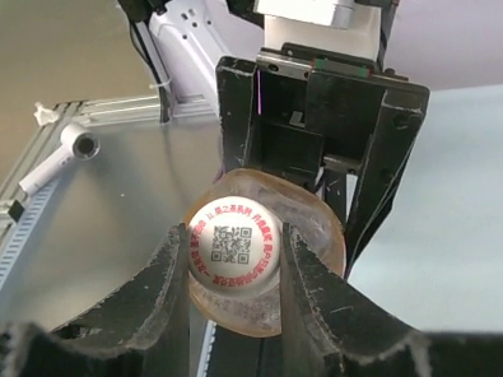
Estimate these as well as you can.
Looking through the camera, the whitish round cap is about 141mm away.
